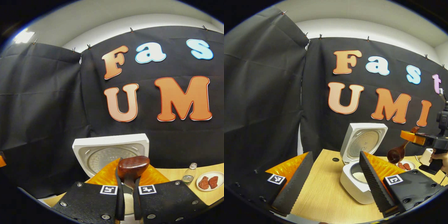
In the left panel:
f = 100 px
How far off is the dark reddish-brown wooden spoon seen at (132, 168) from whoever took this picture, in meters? ~0.070 meters.
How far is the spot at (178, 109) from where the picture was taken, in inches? ~19.6 inches.
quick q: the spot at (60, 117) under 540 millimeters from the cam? No.
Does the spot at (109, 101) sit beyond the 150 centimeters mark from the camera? No.
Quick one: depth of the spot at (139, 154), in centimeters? ~25.9 centimeters.
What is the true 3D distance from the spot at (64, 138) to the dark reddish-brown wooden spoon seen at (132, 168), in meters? ~0.837 meters.
